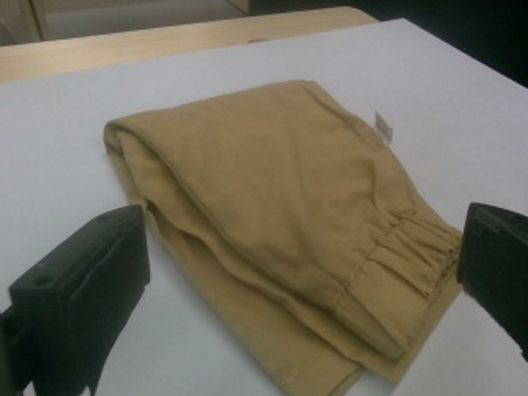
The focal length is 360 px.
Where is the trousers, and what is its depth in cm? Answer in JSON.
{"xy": [279, 190], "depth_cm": 21.4}
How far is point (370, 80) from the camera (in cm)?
39.5
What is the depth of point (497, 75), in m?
0.457
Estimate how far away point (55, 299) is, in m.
0.059
